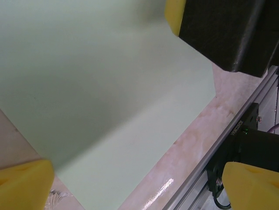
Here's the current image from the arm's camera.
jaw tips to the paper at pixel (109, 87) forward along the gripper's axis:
4 cm
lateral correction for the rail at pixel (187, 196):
right
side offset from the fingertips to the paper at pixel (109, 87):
2 cm left
